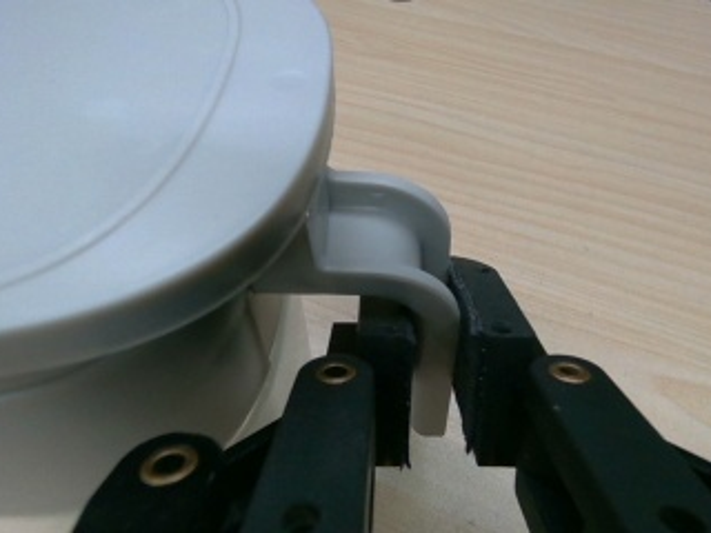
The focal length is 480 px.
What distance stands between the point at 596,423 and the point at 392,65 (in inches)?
10.38

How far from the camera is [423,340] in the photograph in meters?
0.089

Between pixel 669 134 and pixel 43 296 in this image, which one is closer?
pixel 43 296

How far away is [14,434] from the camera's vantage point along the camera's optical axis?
0.085 metres

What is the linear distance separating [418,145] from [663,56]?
0.607 feet

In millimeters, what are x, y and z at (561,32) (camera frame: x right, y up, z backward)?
(136, 155, -309)

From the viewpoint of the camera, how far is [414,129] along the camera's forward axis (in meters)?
0.244

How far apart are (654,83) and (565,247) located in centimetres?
15.4

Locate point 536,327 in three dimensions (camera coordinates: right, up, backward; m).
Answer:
(0.065, -0.022, -0.170)

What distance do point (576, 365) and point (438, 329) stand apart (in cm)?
2.5

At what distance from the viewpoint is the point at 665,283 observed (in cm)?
18.0

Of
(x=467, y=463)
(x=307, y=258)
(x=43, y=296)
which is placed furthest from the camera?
(x=467, y=463)

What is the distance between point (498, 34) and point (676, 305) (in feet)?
0.702

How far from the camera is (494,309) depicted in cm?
8.3

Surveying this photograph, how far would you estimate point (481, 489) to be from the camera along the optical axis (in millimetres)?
137

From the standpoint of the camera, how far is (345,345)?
0.087 meters

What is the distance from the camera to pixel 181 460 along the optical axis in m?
0.062

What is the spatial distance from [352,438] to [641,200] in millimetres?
205

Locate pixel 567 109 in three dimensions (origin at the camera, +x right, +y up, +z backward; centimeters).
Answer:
(11.5, 8.5, -25.3)

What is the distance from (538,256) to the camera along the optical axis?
19.0 centimetres

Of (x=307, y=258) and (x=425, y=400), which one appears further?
(x=425, y=400)

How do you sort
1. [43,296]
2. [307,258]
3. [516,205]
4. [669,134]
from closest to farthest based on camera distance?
[43,296], [307,258], [516,205], [669,134]

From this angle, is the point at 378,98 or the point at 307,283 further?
the point at 378,98
